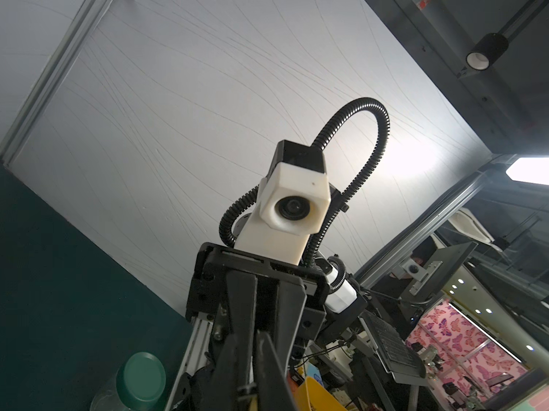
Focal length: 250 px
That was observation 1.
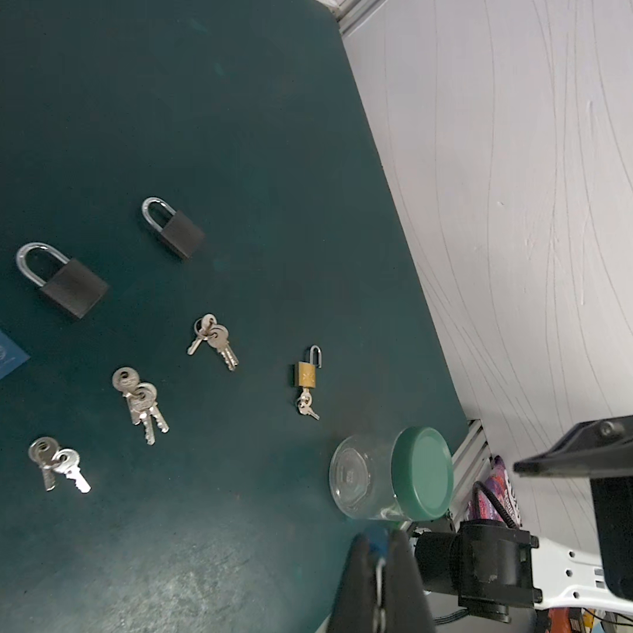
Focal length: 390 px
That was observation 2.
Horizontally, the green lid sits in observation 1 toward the left.
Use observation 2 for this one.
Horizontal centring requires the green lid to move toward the left.
